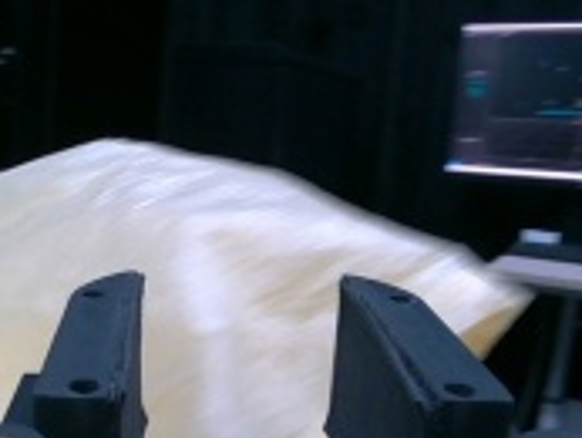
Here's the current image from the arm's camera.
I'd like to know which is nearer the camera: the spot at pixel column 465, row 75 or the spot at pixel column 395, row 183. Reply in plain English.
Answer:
Between the spot at pixel column 465, row 75 and the spot at pixel column 395, row 183, the one that comes first in depth is the spot at pixel column 465, row 75.
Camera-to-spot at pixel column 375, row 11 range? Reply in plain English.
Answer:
From where the picture was taken, the spot at pixel column 375, row 11 is about 7.1 feet away.
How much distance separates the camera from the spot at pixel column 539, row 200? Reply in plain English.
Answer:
In camera coordinates, the spot at pixel column 539, row 200 has a depth of 6.5 feet.
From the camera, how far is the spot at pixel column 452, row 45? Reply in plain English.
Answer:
In this image, the depth of the spot at pixel column 452, row 45 is roughly 6.9 feet.
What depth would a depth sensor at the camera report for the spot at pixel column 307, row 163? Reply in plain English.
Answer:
The spot at pixel column 307, row 163 sits 6.0 feet from the camera.
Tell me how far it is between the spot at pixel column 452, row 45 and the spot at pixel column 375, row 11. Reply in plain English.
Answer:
The actual distance between the spot at pixel column 452, row 45 and the spot at pixel column 375, row 11 is close to 0.8 feet.
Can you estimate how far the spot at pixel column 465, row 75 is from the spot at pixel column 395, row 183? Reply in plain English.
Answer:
The estimated distance from the spot at pixel column 465, row 75 to the spot at pixel column 395, row 183 is 1.4 feet.
